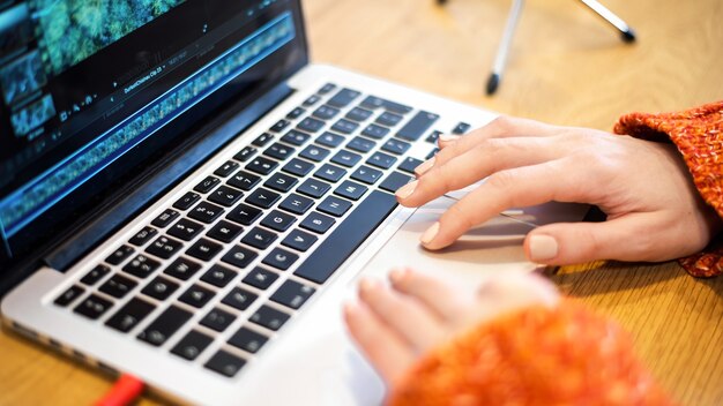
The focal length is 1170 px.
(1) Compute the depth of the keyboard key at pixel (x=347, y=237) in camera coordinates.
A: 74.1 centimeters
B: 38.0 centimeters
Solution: A: 74.1 centimeters
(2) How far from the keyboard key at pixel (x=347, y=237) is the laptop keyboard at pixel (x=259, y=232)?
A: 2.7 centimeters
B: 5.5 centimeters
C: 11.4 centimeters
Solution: B: 5.5 centimeters
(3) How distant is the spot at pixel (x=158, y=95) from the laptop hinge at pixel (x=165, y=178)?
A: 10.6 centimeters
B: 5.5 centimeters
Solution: B: 5.5 centimeters
